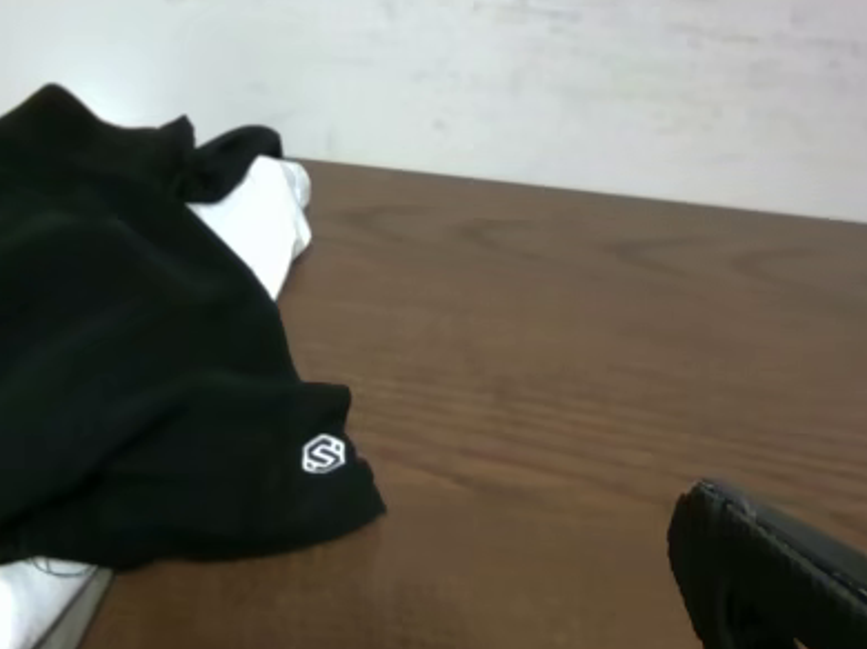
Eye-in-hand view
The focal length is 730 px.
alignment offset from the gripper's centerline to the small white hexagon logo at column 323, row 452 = Left by 0.6 cm, then down by 13.1 cm.
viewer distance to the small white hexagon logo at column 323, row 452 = 30.2 cm.
